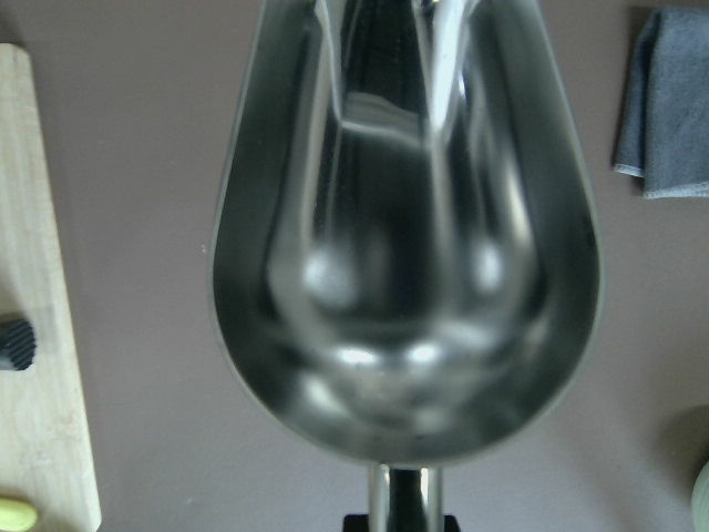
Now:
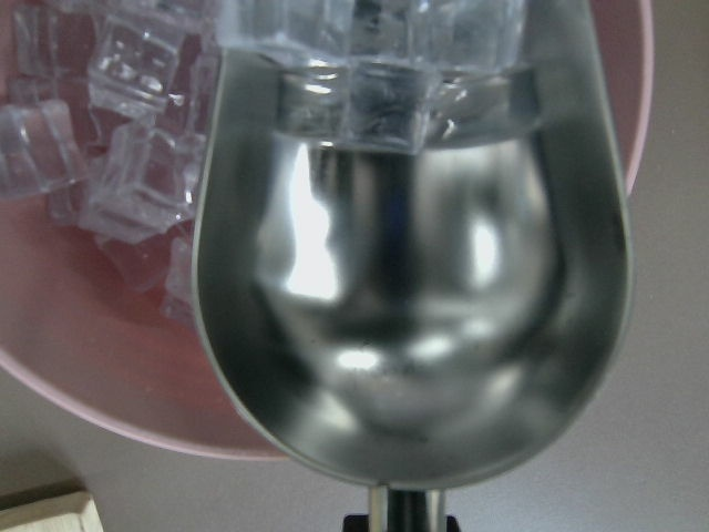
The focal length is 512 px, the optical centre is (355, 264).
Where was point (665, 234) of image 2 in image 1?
out of view
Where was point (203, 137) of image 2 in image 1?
out of view
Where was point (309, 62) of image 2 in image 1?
out of view
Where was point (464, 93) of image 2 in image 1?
out of view
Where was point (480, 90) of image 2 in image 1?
out of view
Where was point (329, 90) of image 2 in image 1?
out of view
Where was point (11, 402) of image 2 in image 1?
out of view
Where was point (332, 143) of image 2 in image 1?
out of view
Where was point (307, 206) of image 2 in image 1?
out of view
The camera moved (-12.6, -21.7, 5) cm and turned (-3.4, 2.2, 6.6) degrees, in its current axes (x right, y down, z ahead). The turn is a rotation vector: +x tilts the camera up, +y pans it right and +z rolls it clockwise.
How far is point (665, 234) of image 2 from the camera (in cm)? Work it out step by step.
Match in image 1: out of view, so can't triangulate
Estimated depth ~ 27.0 cm
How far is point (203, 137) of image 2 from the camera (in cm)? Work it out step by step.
Match in image 1: out of view, so can't triangulate
Estimated depth ~ 16.2 cm
